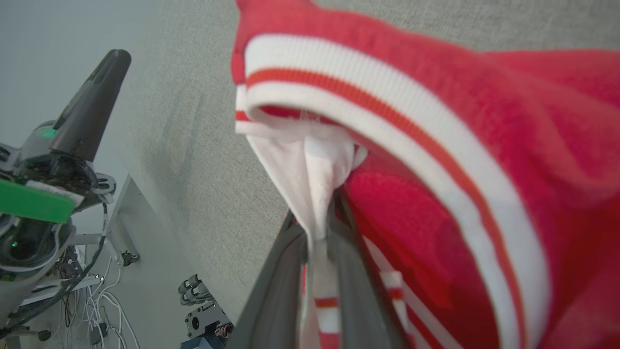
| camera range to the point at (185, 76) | 24 centimeters |
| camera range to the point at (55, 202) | 15 centimeters |
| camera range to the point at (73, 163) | 16 centimeters |
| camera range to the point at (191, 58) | 24 centimeters |
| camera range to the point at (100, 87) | 16 centimeters |
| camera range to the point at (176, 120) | 24 centimeters |
